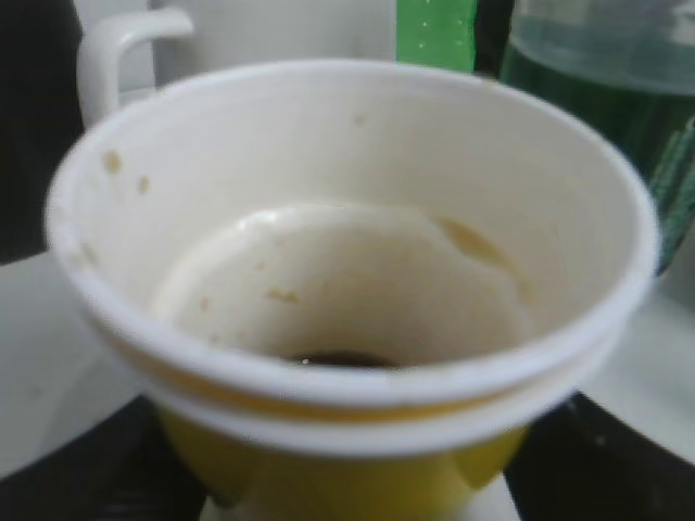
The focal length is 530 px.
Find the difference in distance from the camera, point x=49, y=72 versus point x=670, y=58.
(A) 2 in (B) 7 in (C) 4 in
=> A
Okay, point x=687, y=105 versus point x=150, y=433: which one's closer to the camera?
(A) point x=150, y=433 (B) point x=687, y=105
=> A
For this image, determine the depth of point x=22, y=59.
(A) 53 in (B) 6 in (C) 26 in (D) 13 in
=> B
